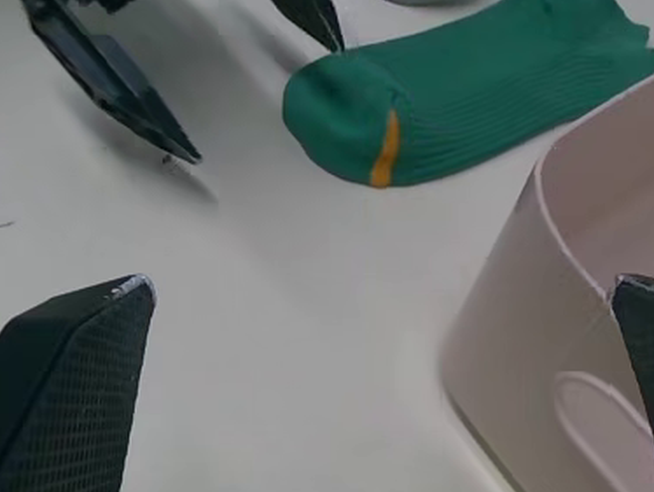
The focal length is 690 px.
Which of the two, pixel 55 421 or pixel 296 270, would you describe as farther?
pixel 296 270

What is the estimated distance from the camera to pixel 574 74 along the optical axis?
0.34 m

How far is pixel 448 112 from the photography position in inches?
12.00

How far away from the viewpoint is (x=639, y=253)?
0.929ft

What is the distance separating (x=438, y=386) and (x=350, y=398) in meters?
0.03

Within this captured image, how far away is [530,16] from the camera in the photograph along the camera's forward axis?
364 mm

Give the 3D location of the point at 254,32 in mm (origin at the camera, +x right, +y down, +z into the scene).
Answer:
(-34, -99, 316)

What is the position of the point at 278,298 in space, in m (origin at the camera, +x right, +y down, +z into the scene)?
(-0.017, 0.018, 0.239)

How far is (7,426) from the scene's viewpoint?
0.06 metres

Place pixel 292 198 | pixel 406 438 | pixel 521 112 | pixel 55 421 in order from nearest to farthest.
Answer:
pixel 55 421, pixel 406 438, pixel 292 198, pixel 521 112

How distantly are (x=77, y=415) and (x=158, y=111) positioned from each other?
180mm

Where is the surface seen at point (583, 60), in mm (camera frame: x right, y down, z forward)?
(132, -96, 350)

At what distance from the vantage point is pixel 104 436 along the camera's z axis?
83mm

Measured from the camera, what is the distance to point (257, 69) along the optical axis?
30.2 centimetres

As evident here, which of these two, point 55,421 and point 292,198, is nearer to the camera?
point 55,421

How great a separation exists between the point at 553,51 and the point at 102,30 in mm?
222

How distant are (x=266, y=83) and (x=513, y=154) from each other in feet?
0.37

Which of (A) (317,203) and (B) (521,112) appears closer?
(A) (317,203)

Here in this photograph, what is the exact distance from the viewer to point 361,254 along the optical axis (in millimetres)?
257

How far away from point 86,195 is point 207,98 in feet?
0.23

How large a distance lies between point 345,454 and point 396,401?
0.082ft

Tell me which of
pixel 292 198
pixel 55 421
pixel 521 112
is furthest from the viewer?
pixel 521 112

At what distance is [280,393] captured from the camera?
0.720 ft
